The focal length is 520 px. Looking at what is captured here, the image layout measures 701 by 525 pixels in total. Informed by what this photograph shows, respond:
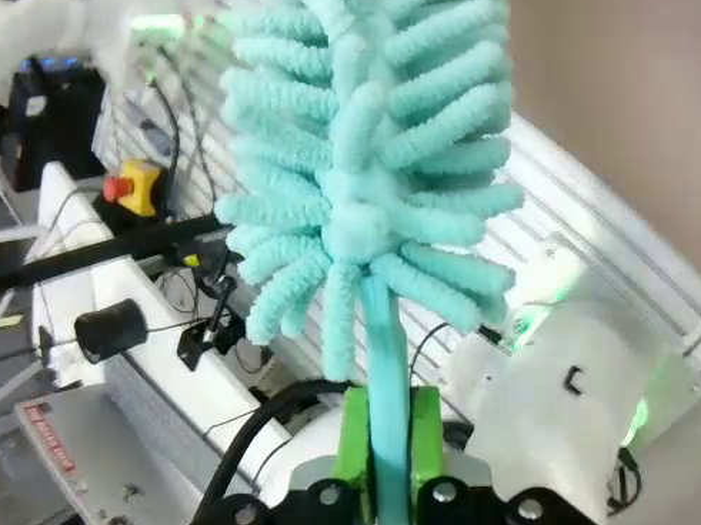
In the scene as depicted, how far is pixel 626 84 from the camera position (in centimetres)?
31.3

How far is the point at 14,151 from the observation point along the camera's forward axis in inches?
72.48

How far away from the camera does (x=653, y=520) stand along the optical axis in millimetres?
1193

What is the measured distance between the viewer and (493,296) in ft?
0.355

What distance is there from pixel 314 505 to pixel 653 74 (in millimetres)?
348

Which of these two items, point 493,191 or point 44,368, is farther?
point 44,368

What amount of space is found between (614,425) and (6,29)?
78.2cm

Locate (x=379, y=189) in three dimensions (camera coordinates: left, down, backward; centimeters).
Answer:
(-0.6, -1.5, -10.3)

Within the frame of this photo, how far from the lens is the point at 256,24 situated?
4.32 inches

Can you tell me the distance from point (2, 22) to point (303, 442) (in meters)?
0.691

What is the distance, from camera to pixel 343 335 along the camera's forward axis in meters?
0.115

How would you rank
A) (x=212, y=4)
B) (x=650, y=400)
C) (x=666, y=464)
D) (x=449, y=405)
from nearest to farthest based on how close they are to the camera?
(x=650, y=400) → (x=449, y=405) → (x=212, y=4) → (x=666, y=464)

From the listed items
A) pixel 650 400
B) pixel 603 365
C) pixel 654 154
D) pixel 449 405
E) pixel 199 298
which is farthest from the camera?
pixel 199 298

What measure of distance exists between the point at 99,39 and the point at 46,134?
1.527 metres

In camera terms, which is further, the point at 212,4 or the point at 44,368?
the point at 44,368

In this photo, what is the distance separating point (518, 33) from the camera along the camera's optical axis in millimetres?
348

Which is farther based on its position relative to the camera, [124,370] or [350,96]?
[124,370]

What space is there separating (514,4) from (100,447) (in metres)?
0.926

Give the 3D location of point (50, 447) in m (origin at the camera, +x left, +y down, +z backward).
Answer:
(0.528, 0.312, -0.755)

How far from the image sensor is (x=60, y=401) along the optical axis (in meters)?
0.851

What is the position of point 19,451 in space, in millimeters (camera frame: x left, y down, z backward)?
(1962, 1065, -2446)

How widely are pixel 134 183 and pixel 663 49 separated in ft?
2.549

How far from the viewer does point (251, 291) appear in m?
0.788
